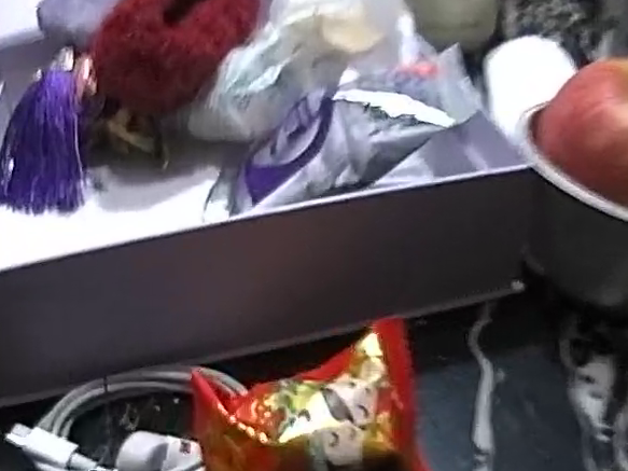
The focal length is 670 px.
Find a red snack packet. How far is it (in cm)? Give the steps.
Pixel: (312, 433)
Edges: (204, 468), (417, 412)
Size in the image = √((417 − 204)² + (468 − 412)²) = 220 px
Physical size ≈ 6.1 cm
Distance = focal length × physical size / size in the image = 670 × 6.1 / 220 = 18.6 cm
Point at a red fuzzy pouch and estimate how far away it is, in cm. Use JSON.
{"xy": [171, 22], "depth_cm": 28.2}
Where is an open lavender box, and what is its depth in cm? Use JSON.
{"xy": [209, 282], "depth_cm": 20.7}
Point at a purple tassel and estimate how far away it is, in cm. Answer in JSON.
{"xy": [45, 146], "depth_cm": 29.1}
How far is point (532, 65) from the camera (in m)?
0.345
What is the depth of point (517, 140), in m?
0.229
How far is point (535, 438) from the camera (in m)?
0.207
